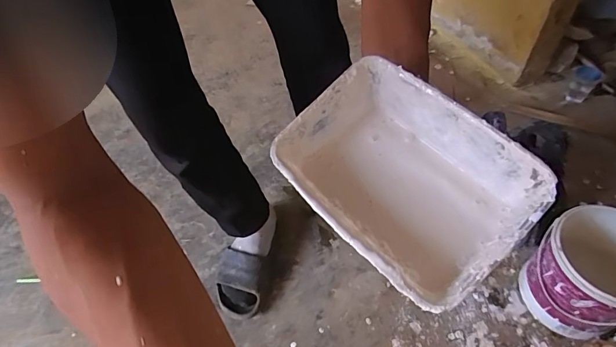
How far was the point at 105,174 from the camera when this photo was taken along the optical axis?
1.019 ft

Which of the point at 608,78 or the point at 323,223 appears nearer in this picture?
the point at 323,223

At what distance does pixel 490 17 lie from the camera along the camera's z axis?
3.546 feet

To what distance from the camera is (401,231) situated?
0.291m

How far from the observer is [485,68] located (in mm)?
1177

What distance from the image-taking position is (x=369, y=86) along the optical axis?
0.322 metres

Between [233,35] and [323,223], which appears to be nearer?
[323,223]

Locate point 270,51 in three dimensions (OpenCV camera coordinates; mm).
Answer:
(-127, -415, 1308)

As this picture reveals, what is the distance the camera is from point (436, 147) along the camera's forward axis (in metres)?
0.313

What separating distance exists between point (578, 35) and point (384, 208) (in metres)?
1.085

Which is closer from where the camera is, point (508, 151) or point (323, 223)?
point (508, 151)

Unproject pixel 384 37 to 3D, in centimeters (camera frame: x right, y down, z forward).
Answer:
(7.1, -12.7, 35.8)

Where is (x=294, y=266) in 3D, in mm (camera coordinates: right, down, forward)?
(-30, 204, 850)

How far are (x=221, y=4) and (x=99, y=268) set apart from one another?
149.4 cm

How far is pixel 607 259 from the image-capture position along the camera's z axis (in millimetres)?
695

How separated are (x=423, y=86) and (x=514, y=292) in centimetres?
66.5

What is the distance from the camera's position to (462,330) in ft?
2.422

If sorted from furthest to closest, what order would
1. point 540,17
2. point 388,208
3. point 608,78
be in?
point 608,78, point 540,17, point 388,208

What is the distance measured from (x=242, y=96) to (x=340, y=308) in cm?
71.2

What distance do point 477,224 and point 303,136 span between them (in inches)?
5.88

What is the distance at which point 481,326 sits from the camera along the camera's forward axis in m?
0.740

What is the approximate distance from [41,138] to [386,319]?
2.218 ft

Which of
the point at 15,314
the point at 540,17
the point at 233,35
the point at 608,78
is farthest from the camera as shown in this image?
the point at 233,35
